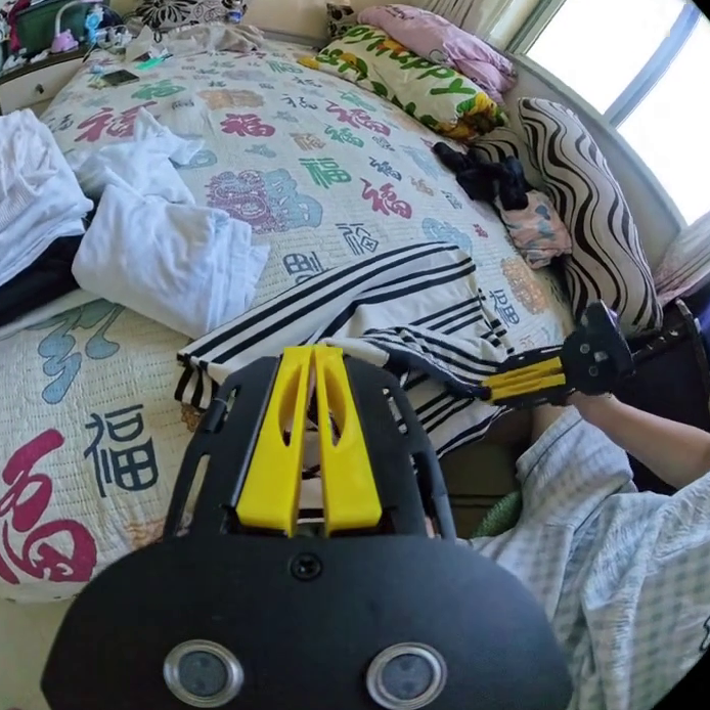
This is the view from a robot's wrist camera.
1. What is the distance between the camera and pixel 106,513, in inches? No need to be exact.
6 inches
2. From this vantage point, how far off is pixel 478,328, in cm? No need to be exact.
42 centimetres
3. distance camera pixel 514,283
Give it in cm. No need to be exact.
56 centimetres
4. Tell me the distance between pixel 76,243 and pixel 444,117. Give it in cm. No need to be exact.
111 centimetres
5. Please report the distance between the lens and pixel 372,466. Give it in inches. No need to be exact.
3 inches
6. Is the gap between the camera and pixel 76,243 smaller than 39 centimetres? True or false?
True
